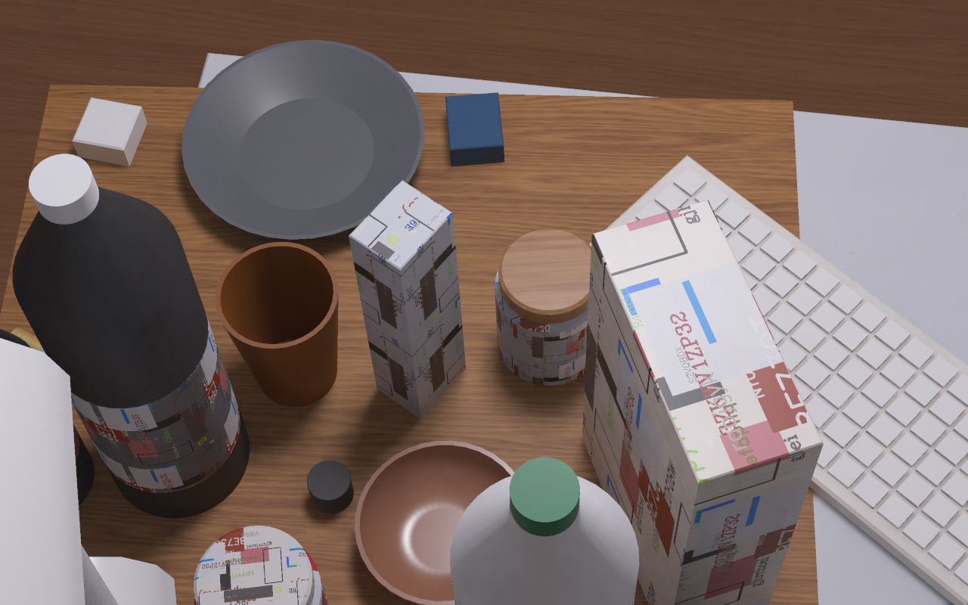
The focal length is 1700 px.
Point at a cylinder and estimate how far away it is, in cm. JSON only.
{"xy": [330, 487], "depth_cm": 104.0}
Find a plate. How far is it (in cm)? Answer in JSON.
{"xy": [302, 138], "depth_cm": 119.1}
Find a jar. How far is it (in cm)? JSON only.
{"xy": [544, 305], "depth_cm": 101.3}
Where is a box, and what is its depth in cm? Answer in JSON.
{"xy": [693, 411], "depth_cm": 81.3}
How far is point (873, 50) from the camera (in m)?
1.988
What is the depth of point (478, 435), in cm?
107.8
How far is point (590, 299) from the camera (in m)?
0.919
